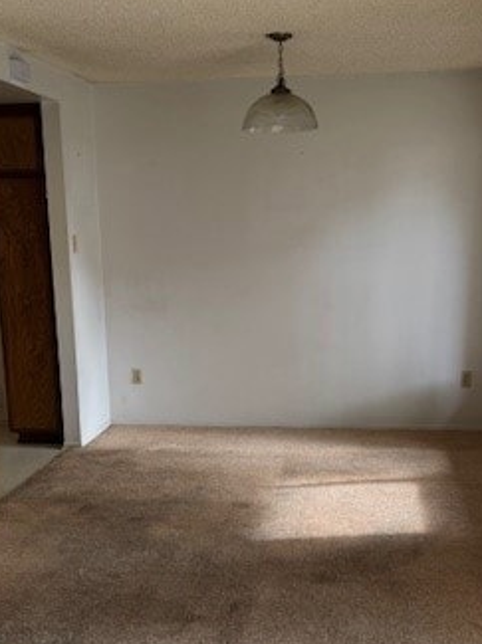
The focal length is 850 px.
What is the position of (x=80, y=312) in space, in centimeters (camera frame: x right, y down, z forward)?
(-105, -6, 557)

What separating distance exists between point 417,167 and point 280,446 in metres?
2.03

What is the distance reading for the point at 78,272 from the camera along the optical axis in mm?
5563

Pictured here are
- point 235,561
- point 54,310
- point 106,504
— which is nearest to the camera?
point 235,561

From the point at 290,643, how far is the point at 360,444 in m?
2.74

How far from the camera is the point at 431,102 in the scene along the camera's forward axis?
5.65 meters

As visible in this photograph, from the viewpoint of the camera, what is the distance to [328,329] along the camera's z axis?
5889mm

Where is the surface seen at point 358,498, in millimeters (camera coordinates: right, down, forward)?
(617, 927, 4366)

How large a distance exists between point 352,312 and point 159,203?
1512 mm

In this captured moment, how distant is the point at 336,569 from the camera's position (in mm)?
3406

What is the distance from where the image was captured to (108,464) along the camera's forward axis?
5.09m

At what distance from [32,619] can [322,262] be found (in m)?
3.48

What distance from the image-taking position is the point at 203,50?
4689 millimetres

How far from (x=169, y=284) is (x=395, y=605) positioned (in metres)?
3.40

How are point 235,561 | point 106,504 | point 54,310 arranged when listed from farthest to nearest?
1. point 54,310
2. point 106,504
3. point 235,561

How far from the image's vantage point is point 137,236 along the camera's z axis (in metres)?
6.00

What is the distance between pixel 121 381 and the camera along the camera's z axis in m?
6.14

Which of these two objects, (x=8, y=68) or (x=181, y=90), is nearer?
(x=8, y=68)

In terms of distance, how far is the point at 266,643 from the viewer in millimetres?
2801

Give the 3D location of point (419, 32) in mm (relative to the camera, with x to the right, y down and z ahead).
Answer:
(869, -1388, 4360)

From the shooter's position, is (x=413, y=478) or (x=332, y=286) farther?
(x=332, y=286)

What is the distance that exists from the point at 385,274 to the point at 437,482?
169cm
